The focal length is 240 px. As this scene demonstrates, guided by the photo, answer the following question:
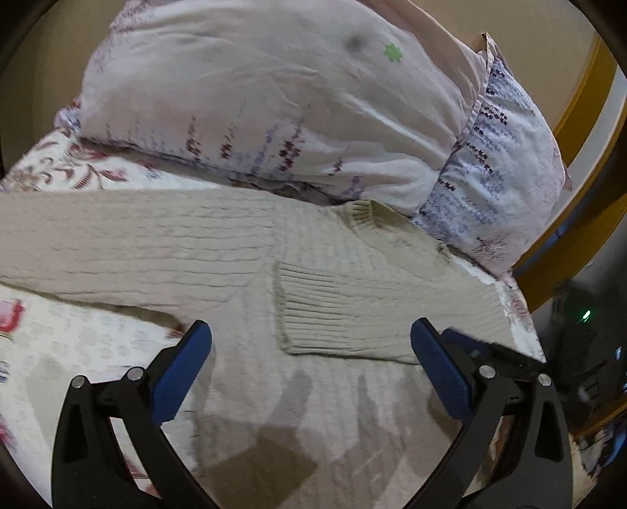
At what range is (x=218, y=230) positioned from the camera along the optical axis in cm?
19.6

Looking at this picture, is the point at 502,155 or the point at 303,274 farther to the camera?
the point at 502,155

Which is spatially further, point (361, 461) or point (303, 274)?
point (303, 274)

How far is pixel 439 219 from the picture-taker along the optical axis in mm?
367

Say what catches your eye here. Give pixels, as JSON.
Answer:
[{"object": "beige cable-knit sweater", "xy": [243, 250]}, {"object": "flowered bedsheet", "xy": [58, 336]}]

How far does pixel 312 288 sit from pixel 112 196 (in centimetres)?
21.0

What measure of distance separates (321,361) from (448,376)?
10.5cm

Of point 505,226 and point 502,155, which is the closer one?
point 502,155

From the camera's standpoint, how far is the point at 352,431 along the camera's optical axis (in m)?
0.13

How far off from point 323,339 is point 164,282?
120 mm

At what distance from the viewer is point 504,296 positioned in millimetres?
458

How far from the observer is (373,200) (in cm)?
27.8

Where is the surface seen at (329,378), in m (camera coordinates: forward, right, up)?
(0.153, 0.012, -0.086)

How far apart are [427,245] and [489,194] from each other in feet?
0.53

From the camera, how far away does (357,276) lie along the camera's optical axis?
9.35 inches

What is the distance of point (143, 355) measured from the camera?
11.1 centimetres

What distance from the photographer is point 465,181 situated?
0.33 m

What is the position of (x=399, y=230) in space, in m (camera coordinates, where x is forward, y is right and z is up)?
(0.332, 0.127, 0.038)
